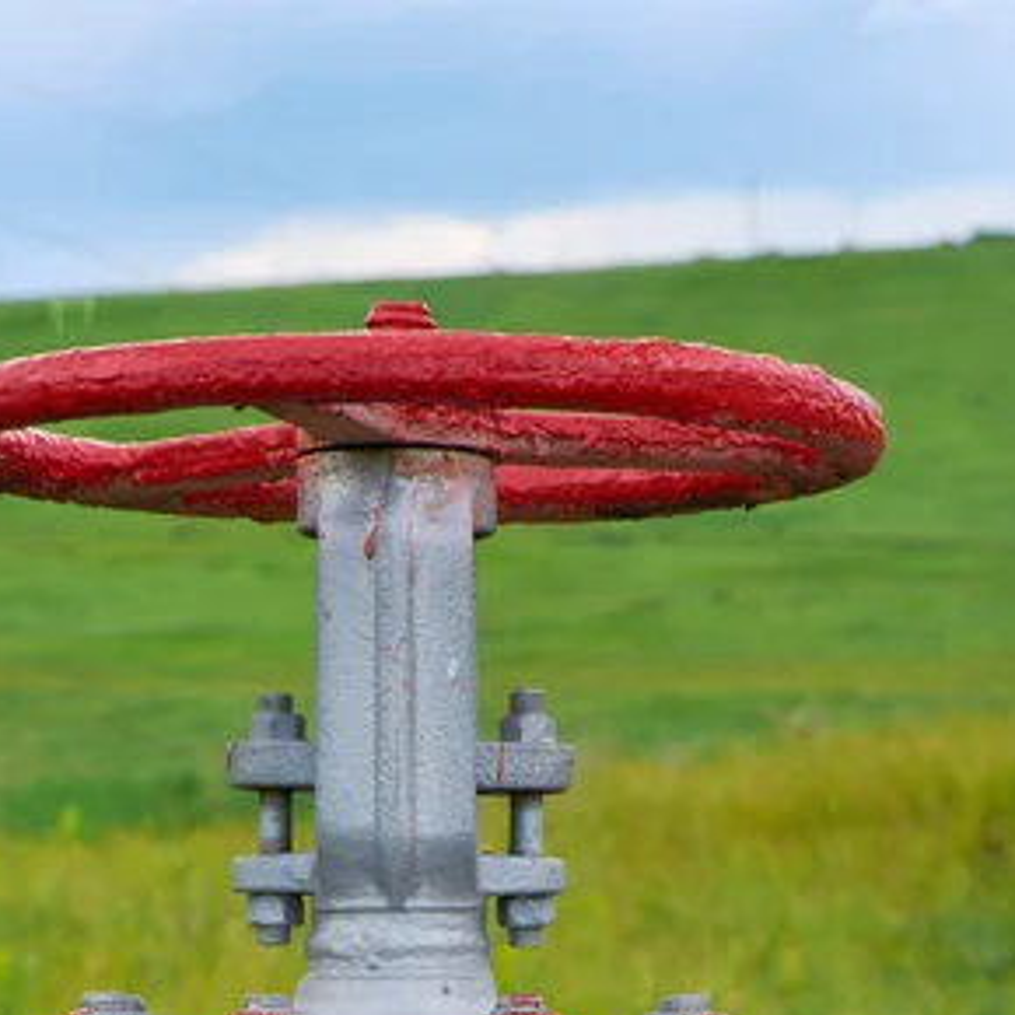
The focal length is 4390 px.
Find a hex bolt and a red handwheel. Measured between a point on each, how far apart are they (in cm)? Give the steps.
Hex bolt: pixel (526, 817), depth: about 145.0 cm
Red handwheel: pixel (411, 393), depth: about 129.7 cm
Gap across the image: about 12.3 cm
Depth gap = 145.0 - 129.7 = 15.3 cm
Straight-line distance = sqrt(gap across the image^2 + depth gap^2) = sqrt(12.3^2 + 15.3^2) = 19.6 cm
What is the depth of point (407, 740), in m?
1.39
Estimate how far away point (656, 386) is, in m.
1.31
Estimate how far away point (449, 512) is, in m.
1.39
